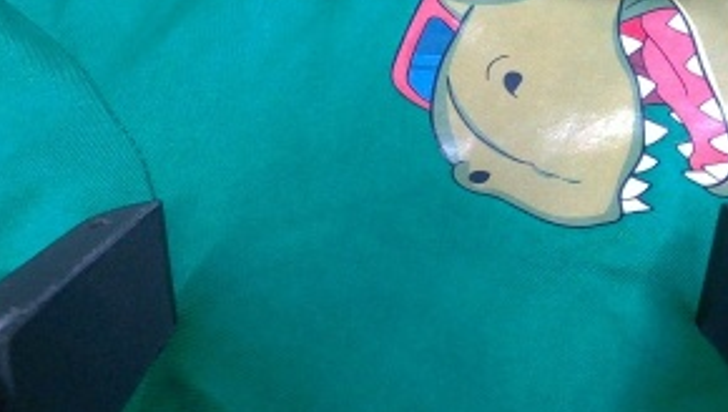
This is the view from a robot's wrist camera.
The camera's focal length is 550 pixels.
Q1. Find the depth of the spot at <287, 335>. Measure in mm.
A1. Roughly 95 millimeters.

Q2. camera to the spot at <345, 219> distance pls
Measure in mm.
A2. 103 millimeters, roughly.

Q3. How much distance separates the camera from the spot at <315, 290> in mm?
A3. Looks like 98 millimeters.

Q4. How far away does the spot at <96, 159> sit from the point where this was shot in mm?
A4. Somewhere near 109 millimeters.

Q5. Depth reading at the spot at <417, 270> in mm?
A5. Roughly 99 millimeters from the viewpoint.

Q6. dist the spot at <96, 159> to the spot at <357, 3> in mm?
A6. Somewhere around 66 millimeters.

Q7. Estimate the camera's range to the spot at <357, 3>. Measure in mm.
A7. That's 126 millimeters.

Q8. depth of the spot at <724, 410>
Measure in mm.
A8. Looks like 87 millimeters.

